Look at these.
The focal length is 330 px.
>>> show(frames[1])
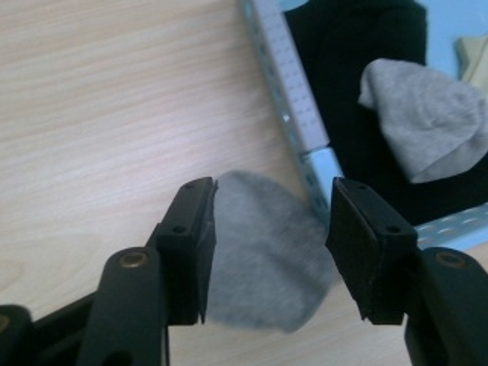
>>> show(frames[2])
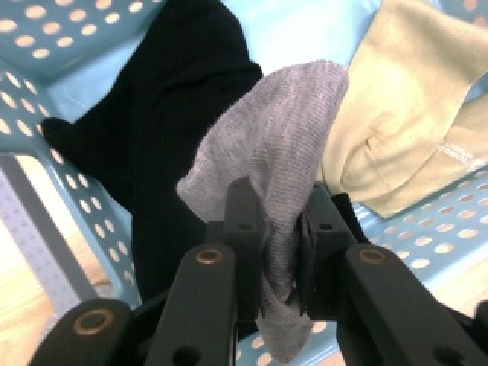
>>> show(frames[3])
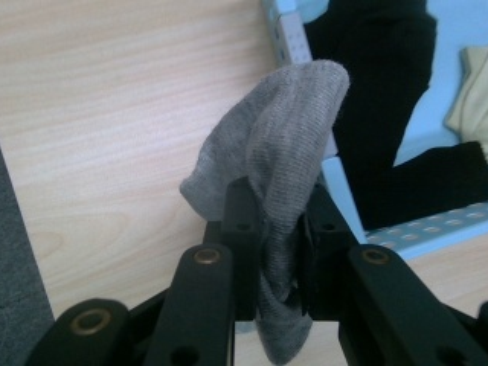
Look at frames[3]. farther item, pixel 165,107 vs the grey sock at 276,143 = pixel 165,107
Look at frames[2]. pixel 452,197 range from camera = 211 mm
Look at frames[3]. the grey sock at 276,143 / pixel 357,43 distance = 192 mm
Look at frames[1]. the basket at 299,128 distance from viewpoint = 150 mm
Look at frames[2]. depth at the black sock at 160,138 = 198 mm
